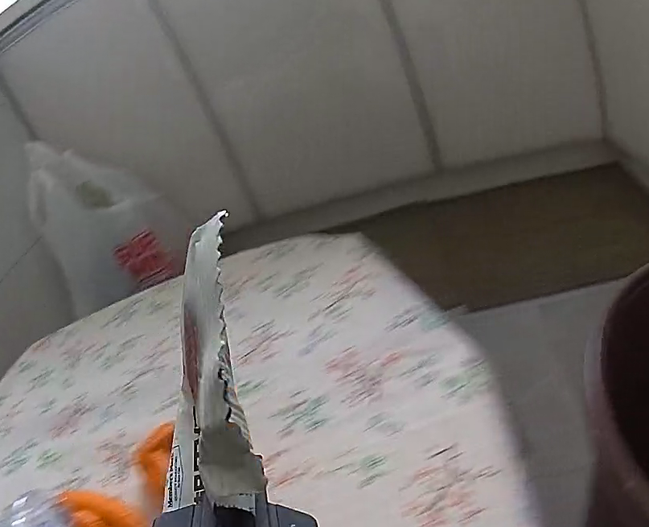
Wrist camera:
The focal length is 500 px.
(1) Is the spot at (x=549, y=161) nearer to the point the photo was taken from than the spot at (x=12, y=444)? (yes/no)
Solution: No.
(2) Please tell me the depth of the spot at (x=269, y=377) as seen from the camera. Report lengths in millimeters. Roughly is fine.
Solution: Estimated at 369 millimeters.
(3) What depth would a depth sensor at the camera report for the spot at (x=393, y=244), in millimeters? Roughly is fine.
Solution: Estimated at 978 millimeters.
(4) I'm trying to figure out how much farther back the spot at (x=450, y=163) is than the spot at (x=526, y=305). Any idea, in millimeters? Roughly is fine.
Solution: Something like 283 millimeters.
